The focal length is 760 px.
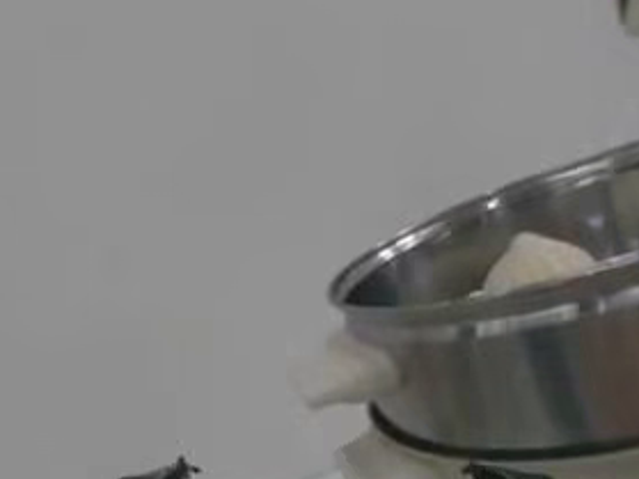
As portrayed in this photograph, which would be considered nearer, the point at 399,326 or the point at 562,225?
the point at 399,326

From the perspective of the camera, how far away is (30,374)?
0.65 m

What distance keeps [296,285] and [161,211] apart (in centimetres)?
13.7

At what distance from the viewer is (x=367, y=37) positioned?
2.216 ft

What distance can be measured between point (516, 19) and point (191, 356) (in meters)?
0.42

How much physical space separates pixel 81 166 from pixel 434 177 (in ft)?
1.02

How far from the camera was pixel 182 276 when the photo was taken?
0.66m

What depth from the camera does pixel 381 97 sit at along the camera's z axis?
68.4cm

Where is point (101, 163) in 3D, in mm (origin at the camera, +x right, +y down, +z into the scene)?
(-185, -63, 639)

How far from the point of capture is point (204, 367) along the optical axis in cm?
67.8

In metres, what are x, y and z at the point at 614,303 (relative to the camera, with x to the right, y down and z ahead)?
(0.115, 0.025, 0.297)

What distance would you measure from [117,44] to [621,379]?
0.49 meters

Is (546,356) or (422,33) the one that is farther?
(422,33)

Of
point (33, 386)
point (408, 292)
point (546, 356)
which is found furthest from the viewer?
point (33, 386)

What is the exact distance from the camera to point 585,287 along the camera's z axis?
299 millimetres

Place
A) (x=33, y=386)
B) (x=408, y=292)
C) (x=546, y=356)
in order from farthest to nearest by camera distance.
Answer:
(x=33, y=386) → (x=408, y=292) → (x=546, y=356)

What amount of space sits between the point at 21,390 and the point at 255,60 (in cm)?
35.2

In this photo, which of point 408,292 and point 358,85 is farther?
point 358,85

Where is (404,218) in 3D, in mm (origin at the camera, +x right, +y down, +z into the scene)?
(77, -18, 701)

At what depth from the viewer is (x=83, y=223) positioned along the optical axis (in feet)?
2.10

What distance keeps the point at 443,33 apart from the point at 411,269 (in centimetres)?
28.9

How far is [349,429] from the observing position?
2.340ft

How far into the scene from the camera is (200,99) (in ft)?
2.14
